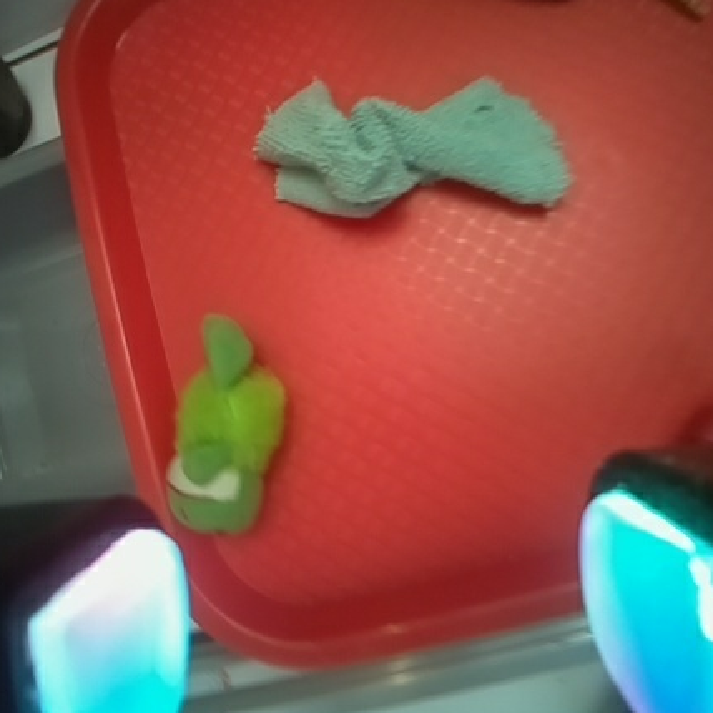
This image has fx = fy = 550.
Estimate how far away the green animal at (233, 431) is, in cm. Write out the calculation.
Real span ≈ 3.6 cm
Edge pixels: (177, 413), (280, 446)
Apparent span = √((280 − 177)² + (446 − 413)²) = 108 px
Distance = focal length × real span ÷ apparent span = 550 × 3.6 ÷ 108 = 18.3 cm
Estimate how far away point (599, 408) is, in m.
0.19
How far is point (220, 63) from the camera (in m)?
0.22
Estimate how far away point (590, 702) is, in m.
0.19
